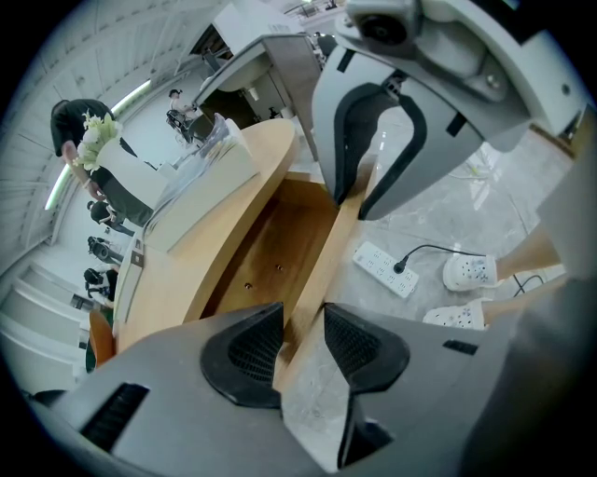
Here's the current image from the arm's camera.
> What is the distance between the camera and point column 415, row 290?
About 14.5 in.
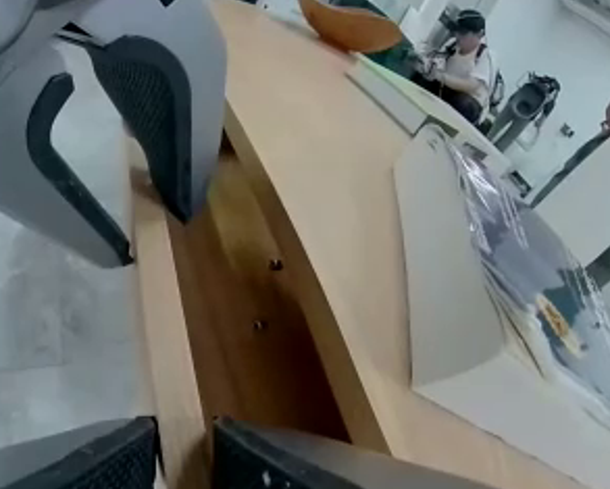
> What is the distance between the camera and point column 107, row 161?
About 27.1 in.
